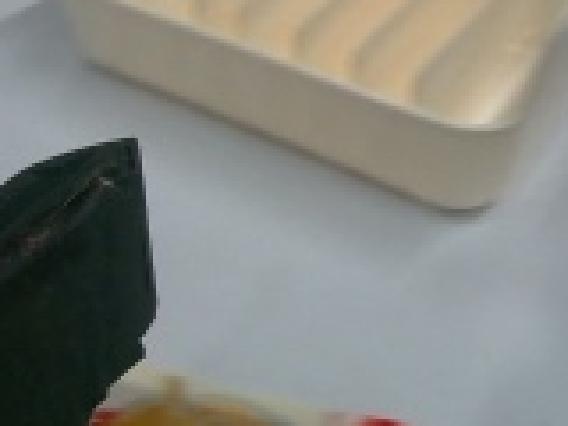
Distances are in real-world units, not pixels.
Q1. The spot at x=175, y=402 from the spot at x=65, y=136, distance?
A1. about 148 mm

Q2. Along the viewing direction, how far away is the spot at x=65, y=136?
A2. about 337 mm

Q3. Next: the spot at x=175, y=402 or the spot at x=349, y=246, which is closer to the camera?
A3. the spot at x=175, y=402

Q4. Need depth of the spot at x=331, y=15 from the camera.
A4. about 289 mm

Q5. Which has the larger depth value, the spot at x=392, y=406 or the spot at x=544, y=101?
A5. the spot at x=544, y=101

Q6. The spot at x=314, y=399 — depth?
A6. about 243 mm

